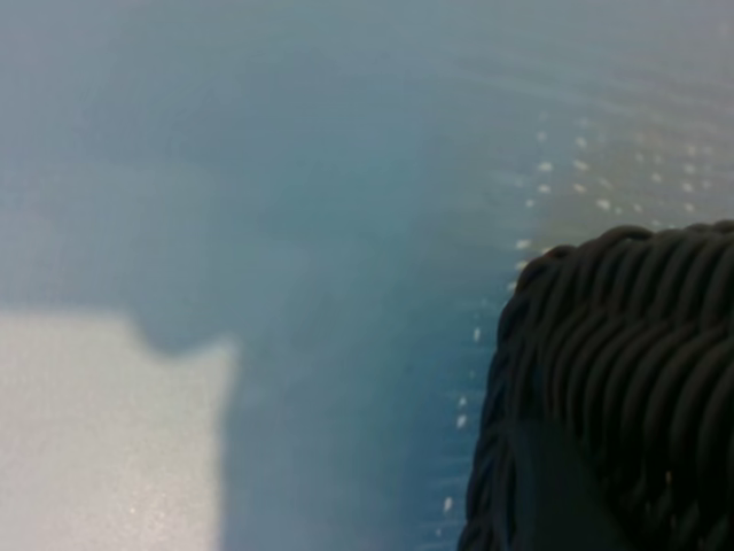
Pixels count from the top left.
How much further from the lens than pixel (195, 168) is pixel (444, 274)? about 1.4 inches
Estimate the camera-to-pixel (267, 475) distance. about 6.3 inches
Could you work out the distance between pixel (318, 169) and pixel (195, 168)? about 1.1 inches
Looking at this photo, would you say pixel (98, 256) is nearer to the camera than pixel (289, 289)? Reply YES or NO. YES
